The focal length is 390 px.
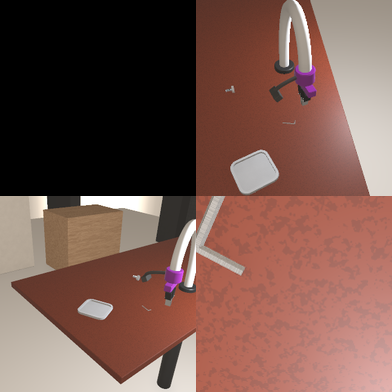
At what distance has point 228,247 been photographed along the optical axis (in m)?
0.128

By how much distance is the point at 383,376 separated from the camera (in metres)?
0.142

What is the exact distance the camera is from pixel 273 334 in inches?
5.51

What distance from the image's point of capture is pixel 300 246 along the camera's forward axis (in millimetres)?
124

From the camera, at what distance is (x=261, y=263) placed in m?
0.128

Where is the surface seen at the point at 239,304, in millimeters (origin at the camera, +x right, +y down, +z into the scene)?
(-18, 4, 136)

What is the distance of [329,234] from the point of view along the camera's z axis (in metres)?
0.121

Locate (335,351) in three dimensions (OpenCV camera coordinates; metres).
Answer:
(0.015, 0.021, 0.140)

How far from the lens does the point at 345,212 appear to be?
11.8cm

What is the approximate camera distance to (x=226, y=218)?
0.406 ft

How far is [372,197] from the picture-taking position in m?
0.115
